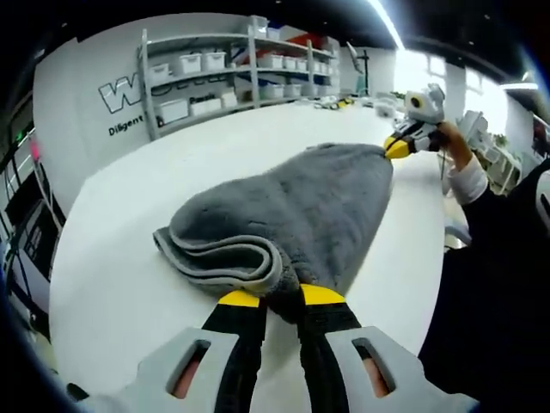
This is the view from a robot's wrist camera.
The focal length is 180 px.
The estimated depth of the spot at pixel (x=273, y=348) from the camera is 11 centimeters.
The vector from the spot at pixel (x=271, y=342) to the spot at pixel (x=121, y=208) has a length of 38 centimeters.
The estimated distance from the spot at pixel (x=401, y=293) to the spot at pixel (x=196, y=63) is 247 centimeters.
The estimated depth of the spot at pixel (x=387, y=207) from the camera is 23 centimeters.
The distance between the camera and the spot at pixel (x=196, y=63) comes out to 149 centimeters.
